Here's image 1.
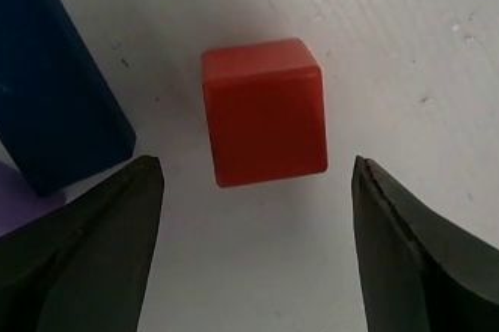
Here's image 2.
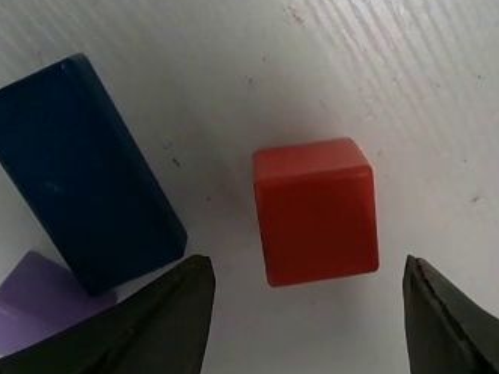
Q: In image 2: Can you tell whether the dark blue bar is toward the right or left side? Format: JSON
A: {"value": "left"}
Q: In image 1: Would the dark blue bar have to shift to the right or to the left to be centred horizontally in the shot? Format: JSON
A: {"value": "right"}
